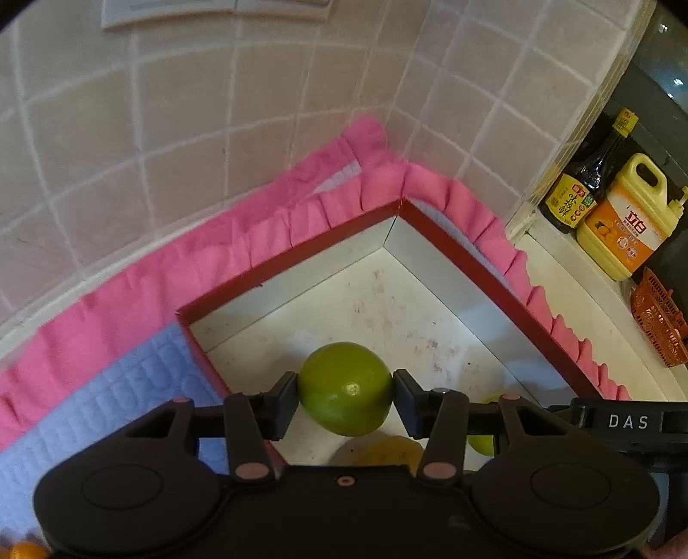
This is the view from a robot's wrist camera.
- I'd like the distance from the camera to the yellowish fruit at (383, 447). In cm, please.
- 17.7 cm.
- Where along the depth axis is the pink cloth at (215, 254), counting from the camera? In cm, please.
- 25.0 cm.
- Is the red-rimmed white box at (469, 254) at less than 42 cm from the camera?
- Yes.
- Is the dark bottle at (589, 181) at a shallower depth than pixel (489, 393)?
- No.
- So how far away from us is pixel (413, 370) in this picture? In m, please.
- 0.259 m.
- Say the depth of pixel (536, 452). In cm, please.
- 5.9 cm.
